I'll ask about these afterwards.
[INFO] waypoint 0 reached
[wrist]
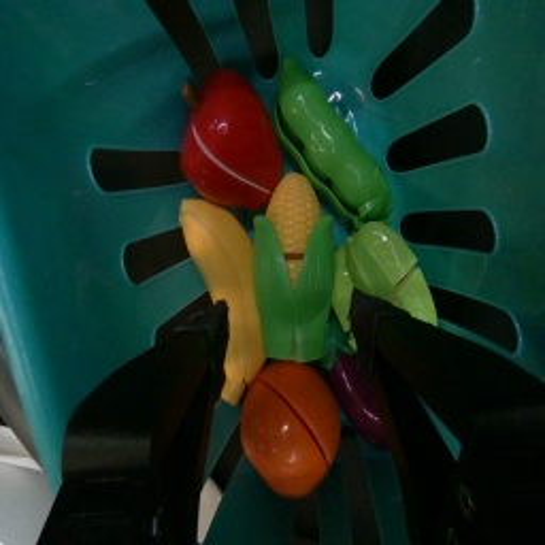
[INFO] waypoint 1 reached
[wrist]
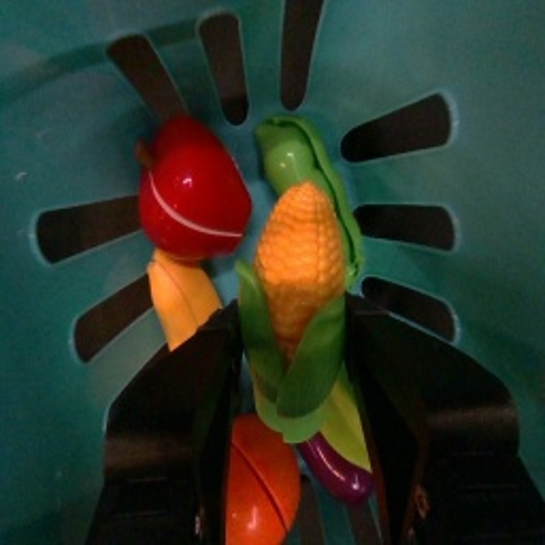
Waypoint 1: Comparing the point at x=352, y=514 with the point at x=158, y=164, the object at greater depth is the point at x=352, y=514.
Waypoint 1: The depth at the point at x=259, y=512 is 17.4 cm.
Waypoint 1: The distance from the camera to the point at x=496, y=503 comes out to 6.5 cm.
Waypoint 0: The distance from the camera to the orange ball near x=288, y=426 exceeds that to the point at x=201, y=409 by 6.1 cm.
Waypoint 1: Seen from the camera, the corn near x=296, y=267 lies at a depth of 11.1 cm.
